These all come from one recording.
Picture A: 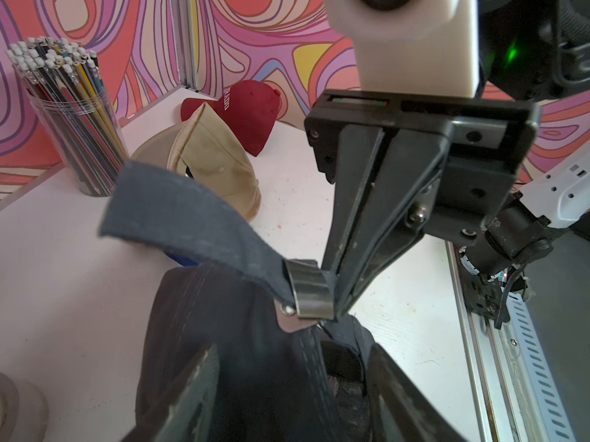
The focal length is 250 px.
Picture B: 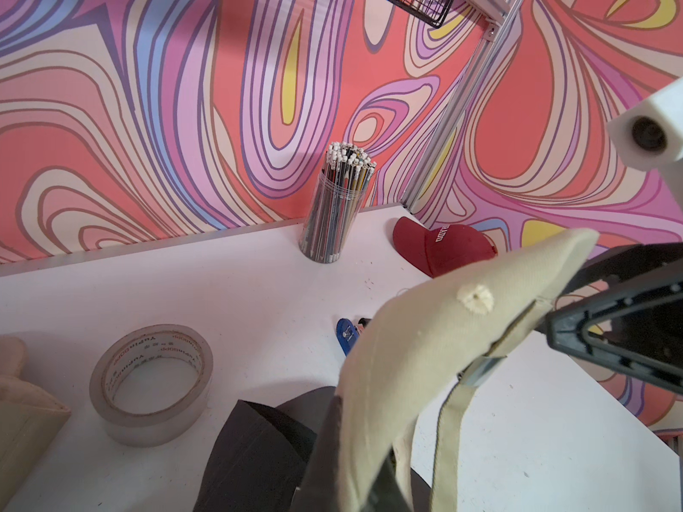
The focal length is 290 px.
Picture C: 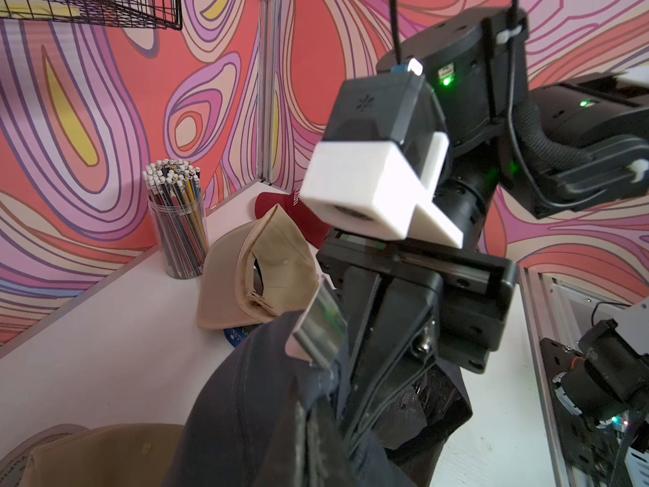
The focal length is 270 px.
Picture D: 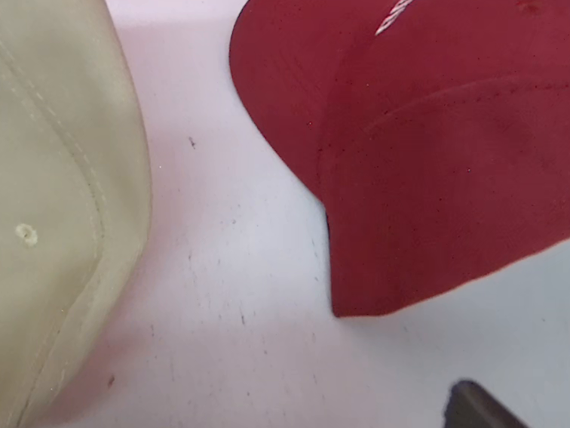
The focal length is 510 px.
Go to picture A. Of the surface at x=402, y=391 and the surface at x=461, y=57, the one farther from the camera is the surface at x=461, y=57.
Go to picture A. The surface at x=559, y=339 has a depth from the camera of 41.1 cm.
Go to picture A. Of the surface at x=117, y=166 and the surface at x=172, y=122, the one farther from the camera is the surface at x=172, y=122.
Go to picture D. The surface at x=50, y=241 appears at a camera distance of 16.3 cm.
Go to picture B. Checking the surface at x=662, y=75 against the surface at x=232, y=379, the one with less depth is the surface at x=232, y=379.
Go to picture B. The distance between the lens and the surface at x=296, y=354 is 39.2 cm.
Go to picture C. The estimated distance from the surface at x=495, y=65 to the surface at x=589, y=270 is 69.6 cm.
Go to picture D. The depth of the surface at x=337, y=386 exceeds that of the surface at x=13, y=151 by 4.0 cm.
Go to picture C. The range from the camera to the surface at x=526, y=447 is 39.0 cm.
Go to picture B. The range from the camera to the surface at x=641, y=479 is 42.8 cm.
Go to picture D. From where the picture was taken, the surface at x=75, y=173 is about 15.2 cm away.
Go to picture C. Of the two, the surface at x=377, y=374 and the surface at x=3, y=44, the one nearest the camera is the surface at x=377, y=374.
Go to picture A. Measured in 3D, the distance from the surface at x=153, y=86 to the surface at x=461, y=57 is 70.7 cm.
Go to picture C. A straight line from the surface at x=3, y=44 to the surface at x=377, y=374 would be 49.5 cm long.
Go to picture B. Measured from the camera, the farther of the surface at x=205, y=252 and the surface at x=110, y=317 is the surface at x=205, y=252.
